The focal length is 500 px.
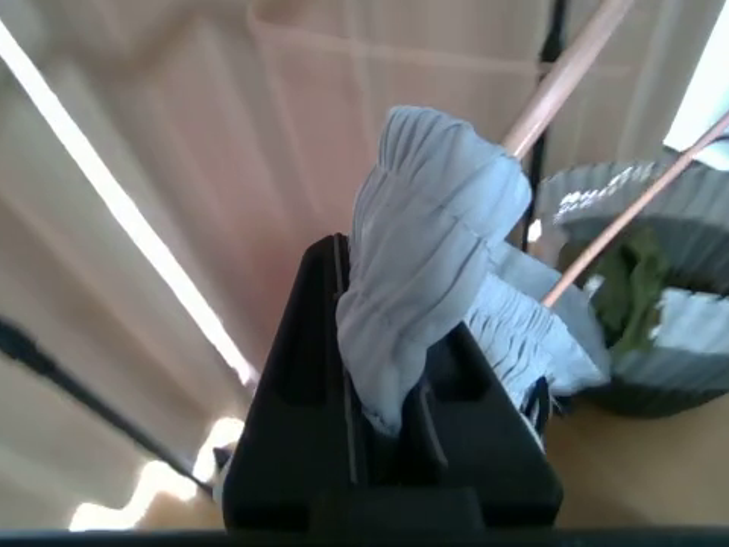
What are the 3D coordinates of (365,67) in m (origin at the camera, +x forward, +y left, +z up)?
(0.728, 0.002, 0.302)

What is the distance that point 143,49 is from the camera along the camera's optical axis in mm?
568

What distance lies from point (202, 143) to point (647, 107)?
1.169 metres

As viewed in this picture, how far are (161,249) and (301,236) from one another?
26.0 cm

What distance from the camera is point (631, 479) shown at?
1.088 m

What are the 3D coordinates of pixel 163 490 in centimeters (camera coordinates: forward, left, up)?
(119.1, 50.1, -53.6)

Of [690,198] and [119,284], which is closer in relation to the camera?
[119,284]

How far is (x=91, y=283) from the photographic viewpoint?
759 millimetres

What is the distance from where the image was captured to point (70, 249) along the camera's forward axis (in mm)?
691

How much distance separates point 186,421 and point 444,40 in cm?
94.8

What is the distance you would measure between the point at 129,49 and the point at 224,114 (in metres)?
0.134

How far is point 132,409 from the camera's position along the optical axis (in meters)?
0.938

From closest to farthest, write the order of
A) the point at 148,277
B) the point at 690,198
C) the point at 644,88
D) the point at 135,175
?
the point at 135,175
the point at 148,277
the point at 690,198
the point at 644,88

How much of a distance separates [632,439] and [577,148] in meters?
0.683

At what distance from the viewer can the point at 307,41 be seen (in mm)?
661

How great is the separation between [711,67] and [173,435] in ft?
5.242

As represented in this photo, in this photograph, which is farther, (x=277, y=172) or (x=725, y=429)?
(x=725, y=429)

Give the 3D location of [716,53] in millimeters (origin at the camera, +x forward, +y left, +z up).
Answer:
(1309, -869, 547)

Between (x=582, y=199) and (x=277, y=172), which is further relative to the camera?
(x=582, y=199)

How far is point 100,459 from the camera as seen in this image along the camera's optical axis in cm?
102.7

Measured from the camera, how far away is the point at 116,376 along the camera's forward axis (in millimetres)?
872

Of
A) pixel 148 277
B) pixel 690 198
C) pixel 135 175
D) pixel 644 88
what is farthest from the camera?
pixel 644 88

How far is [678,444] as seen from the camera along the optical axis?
1116 mm
